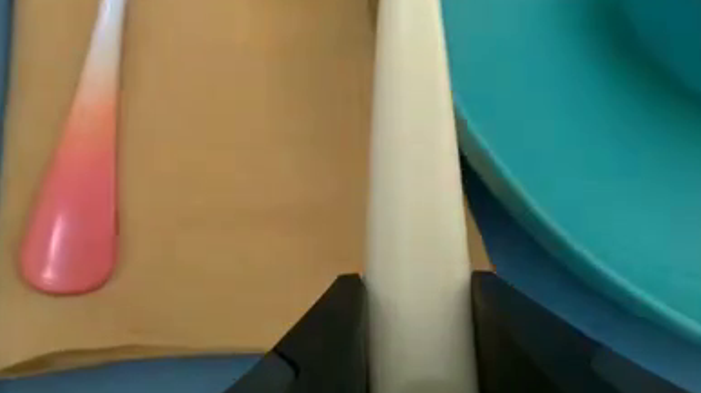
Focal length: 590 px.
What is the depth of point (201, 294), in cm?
14.2
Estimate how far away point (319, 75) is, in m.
0.18
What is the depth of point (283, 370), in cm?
7.0
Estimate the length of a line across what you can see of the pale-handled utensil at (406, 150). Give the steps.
Actual span ≈ 1.6 cm
Endpoints: (372, 153), (457, 148)
Span in pixels = √((457 - 372)² + (153 - 148)²) = 85 px
